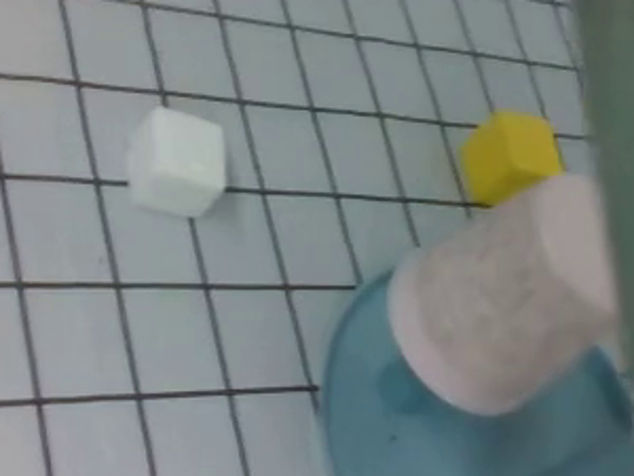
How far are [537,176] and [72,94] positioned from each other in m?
0.224

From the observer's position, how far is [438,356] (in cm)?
48.2

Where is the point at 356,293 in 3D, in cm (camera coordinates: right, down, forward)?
(1.7, 2.4, 56.4)

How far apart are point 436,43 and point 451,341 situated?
25.4cm

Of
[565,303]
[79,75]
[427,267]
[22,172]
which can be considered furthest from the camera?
[79,75]

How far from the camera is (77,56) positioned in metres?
0.564

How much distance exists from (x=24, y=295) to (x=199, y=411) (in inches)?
3.20

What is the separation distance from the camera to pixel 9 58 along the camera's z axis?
1.797ft

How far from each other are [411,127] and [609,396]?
6.58 inches

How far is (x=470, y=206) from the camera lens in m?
0.640

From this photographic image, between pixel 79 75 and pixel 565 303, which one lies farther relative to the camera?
pixel 79 75

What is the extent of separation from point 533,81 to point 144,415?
0.326 metres

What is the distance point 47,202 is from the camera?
522 millimetres

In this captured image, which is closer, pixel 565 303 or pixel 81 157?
pixel 565 303

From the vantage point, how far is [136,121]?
22.15 inches

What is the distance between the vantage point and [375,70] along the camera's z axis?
652mm

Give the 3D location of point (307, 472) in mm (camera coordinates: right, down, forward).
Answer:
(-4, 96, 520)

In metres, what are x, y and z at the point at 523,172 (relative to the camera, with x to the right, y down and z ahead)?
(0.100, -0.032, 0.617)

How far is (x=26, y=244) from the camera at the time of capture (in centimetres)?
50.9

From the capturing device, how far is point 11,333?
0.487m

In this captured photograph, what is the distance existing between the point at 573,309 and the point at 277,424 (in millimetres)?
142

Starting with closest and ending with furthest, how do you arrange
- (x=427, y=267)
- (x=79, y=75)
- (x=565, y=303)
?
1. (x=565, y=303)
2. (x=427, y=267)
3. (x=79, y=75)
